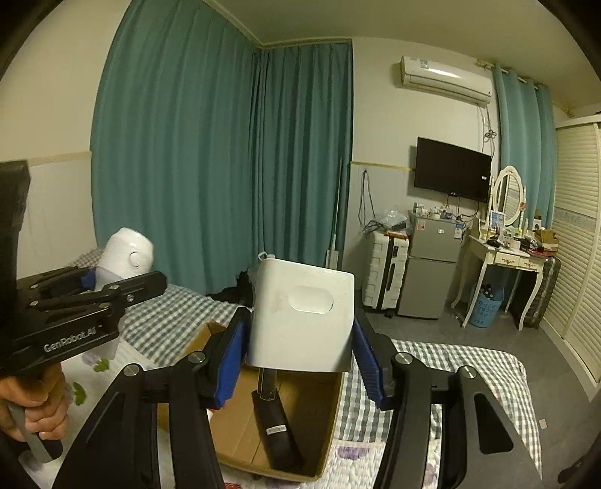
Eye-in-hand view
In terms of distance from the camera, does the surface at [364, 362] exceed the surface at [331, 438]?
nope
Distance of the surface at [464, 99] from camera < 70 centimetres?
nope
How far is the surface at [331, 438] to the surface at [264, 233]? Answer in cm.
roughly 218 centimetres
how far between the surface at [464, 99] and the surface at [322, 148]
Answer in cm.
roughly 146 centimetres
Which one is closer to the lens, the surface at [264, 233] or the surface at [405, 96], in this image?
the surface at [405, 96]
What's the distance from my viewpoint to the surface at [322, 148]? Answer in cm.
roughly 194 centimetres
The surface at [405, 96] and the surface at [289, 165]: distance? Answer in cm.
roughly 127 centimetres
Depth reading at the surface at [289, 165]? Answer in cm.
roughly 206 centimetres
